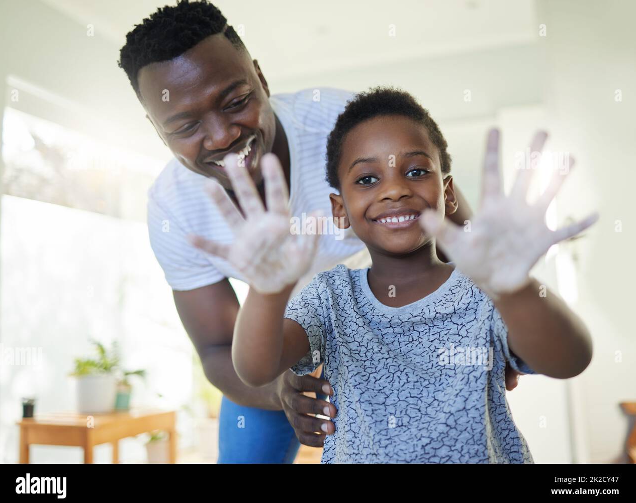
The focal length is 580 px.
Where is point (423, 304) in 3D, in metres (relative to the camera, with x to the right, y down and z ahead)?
(0.12, 0.06, 0.66)

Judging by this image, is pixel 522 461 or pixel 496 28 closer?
pixel 522 461

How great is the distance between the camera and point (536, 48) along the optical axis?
241 cm

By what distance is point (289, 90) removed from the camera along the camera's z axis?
2285 mm

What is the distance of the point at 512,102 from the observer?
2.48 meters

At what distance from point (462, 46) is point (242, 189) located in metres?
2.09

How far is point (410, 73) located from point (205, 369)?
5.84 feet

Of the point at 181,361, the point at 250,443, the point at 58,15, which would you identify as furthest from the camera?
the point at 181,361

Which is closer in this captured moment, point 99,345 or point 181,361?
point 99,345

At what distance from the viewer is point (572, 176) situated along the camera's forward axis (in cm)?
169

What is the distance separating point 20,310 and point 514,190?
1984 millimetres

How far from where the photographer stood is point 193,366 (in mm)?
2749

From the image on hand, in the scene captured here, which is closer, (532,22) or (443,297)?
(443,297)

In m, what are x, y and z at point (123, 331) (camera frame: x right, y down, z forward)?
(-0.85, 0.35, 2.52)

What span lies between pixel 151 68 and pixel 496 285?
604 mm

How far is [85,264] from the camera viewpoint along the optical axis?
7.71 ft

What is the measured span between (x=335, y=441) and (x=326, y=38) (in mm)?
1712

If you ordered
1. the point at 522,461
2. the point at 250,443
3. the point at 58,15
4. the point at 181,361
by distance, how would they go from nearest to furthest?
the point at 522,461 → the point at 250,443 → the point at 58,15 → the point at 181,361

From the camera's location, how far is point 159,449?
231 cm

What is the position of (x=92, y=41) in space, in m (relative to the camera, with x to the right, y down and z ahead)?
(-0.78, -0.72, 1.98)

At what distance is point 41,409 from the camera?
210 cm

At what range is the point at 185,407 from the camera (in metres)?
2.70

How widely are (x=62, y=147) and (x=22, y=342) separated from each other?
719 mm
